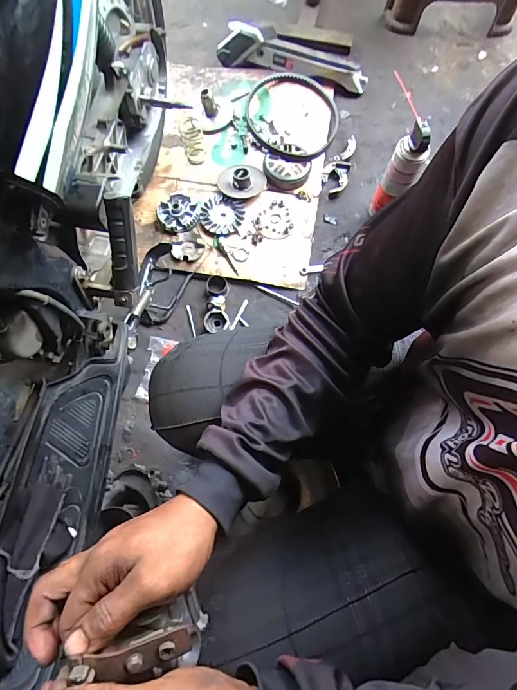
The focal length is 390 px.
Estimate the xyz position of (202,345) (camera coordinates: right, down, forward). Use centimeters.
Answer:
(-6.5, 0.0, 44.6)

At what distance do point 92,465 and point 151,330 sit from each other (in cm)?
38.9

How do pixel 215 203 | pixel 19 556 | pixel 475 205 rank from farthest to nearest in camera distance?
pixel 215 203 → pixel 19 556 → pixel 475 205

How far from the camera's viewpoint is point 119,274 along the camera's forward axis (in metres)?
0.512

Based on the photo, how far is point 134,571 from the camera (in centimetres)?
25.8

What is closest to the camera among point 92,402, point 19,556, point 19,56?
point 19,56

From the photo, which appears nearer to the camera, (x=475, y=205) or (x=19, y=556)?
(x=475, y=205)

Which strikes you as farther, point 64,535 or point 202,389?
point 64,535

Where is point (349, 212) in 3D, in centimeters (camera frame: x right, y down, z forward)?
(22.2, -32.4, 94.6)

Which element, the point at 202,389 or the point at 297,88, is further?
the point at 297,88

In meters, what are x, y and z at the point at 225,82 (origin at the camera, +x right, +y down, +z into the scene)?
(-0.089, -0.702, 1.038)

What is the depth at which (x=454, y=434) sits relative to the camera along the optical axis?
0.997ft

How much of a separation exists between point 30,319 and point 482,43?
1.352 meters

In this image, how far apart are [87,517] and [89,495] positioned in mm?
27

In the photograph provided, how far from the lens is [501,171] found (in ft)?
0.723

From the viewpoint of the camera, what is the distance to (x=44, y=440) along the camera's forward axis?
0.536m

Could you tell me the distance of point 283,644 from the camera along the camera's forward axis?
13.34 inches

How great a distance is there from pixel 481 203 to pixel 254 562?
377 millimetres

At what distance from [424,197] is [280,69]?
0.937 m

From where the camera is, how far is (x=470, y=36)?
1.079 metres

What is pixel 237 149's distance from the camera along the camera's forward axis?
3.224 ft

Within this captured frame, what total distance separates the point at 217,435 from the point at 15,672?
362 mm

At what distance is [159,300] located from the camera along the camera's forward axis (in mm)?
885
